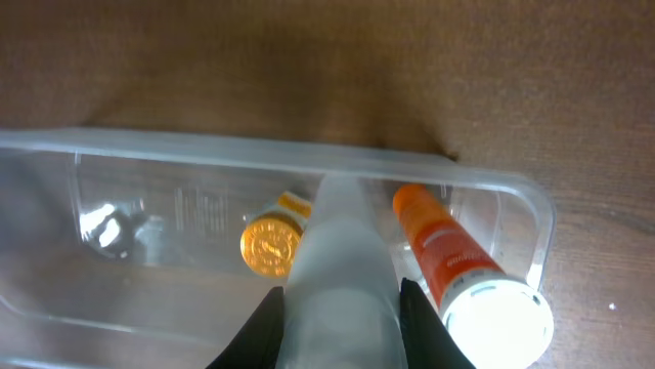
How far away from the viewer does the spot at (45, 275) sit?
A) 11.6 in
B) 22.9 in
A
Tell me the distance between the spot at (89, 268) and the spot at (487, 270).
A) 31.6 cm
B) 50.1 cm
A
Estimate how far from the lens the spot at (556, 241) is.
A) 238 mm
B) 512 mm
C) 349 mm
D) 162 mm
A
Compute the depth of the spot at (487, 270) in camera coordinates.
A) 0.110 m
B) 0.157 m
A
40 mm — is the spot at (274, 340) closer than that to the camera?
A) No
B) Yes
A
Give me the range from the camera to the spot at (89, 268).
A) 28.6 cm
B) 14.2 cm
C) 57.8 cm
A
